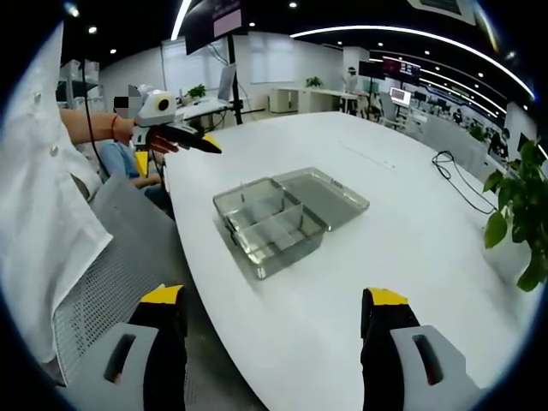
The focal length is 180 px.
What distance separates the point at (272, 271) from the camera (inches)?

9.1 inches

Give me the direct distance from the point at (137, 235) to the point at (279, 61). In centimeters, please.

577.1 centimeters

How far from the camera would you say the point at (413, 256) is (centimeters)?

23.5 centimeters

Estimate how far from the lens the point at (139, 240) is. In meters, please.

0.201 meters

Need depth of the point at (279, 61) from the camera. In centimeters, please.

396.9 centimeters

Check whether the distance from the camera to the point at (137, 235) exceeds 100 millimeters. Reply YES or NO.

YES

